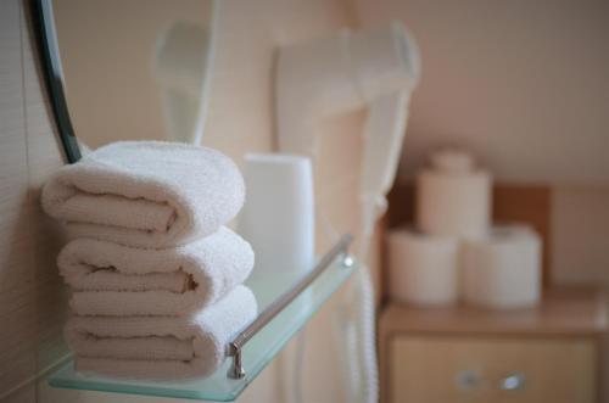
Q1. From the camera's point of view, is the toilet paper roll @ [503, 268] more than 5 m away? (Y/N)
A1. N

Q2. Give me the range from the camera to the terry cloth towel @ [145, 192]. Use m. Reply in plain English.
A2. Relative to the camera, the terry cloth towel @ [145, 192] sits at a depth of 0.91 m.

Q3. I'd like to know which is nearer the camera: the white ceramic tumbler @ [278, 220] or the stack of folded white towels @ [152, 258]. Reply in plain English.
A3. Between the white ceramic tumbler @ [278, 220] and the stack of folded white towels @ [152, 258], the one more in the foreground is the stack of folded white towels.

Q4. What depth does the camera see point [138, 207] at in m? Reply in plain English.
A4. The camera is separated from point [138, 207] by 0.92 m.

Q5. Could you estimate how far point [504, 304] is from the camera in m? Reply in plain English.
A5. From the viewpoint of this photo, point [504, 304] is 2.02 m away.

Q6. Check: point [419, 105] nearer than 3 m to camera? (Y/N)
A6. Y

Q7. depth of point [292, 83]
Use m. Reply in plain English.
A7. Point [292, 83] appears at a camera distance of 1.40 m.

